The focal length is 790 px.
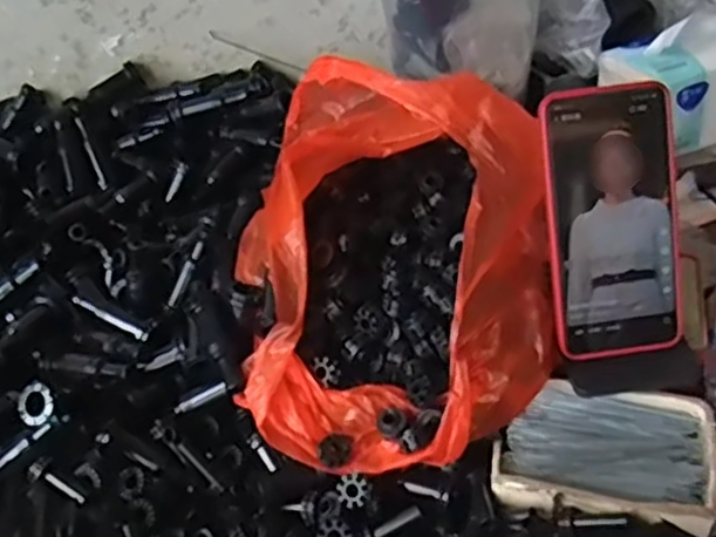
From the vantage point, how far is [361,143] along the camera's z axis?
567mm

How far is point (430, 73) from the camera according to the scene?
2.210 ft

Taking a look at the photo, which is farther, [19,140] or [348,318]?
[19,140]

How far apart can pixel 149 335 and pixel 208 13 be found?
0.32 m

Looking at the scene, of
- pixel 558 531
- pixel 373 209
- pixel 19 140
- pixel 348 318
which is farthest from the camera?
pixel 19 140

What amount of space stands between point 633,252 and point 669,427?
0.11 metres

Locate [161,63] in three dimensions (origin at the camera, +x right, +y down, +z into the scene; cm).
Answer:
(-17.5, -18.2, 70.4)

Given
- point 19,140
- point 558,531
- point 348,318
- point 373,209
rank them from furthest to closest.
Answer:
point 19,140 > point 373,209 > point 348,318 > point 558,531

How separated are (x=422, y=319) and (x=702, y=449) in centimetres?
18.7

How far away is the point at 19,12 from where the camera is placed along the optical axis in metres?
0.64

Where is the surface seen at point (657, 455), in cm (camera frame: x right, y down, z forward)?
(18.3, 11.4, 47.9)

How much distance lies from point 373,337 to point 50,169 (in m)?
0.33

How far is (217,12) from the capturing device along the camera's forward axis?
700mm

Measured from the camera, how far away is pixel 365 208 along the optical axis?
564 millimetres

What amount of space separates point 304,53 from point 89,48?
0.20 metres

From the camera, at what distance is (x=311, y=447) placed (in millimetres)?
468

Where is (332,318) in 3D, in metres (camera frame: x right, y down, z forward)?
(-0.016, 0.031, 0.491)

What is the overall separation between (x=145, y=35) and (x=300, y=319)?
34.5 centimetres

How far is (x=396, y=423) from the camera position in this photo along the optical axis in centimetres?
46.7

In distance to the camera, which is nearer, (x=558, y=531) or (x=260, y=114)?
(x=558, y=531)

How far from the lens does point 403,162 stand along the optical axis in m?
0.60

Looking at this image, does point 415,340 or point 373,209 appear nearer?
point 415,340

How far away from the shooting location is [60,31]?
2.157 ft
